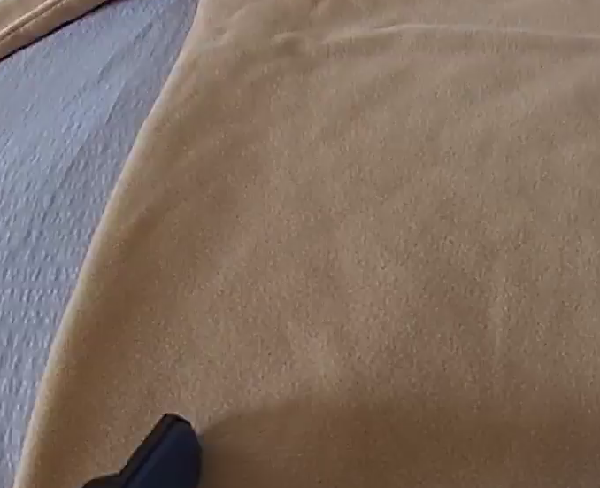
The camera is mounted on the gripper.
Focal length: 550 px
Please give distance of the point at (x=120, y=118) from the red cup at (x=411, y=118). not in view
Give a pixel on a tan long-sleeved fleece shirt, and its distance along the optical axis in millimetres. (x=503, y=189), 140 millimeters
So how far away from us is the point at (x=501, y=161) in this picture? 146 millimeters
